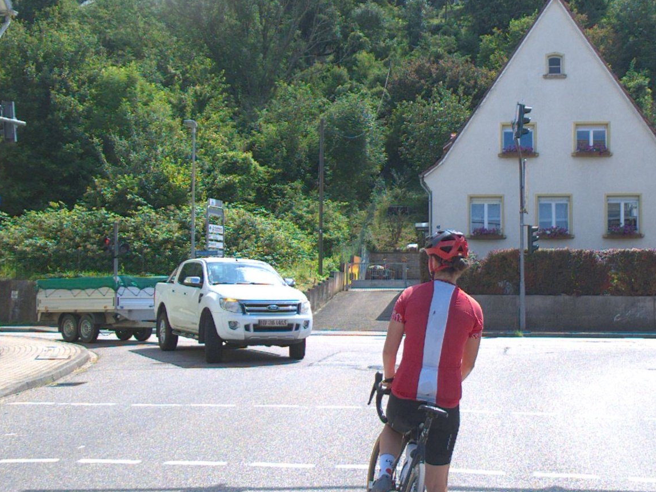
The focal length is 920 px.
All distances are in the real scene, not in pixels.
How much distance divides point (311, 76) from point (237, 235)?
33624 millimetres

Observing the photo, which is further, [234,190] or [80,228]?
[234,190]

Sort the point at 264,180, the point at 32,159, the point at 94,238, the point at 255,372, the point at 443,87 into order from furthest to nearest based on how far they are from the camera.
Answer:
the point at 443,87 > the point at 264,180 > the point at 32,159 > the point at 94,238 > the point at 255,372

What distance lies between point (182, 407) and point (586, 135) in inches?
1245

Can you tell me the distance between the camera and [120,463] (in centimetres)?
769

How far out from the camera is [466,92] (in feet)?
220

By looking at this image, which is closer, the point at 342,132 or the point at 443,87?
the point at 342,132

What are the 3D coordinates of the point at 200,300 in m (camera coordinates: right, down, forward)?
(-2.32, 0.96, 17.20)

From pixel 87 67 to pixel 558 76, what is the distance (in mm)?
21870

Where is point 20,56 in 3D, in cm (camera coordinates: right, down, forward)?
(-1370, -807, 4295)

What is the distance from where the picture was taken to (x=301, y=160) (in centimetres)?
5546

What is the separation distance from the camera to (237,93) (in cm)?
6731

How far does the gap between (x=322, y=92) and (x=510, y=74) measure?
141ft

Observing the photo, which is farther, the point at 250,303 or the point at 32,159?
the point at 32,159

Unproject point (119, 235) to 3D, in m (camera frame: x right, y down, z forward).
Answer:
(-7.48, -0.35, 34.13)

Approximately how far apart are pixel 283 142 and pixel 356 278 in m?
11.8

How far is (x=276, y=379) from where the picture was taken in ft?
44.6

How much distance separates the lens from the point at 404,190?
2377 inches

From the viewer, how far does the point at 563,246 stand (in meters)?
34.2

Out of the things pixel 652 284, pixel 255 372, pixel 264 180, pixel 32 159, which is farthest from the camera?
pixel 264 180

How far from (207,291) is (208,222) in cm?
1857

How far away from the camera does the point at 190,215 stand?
34650 mm

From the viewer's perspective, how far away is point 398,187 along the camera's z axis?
60.1 metres
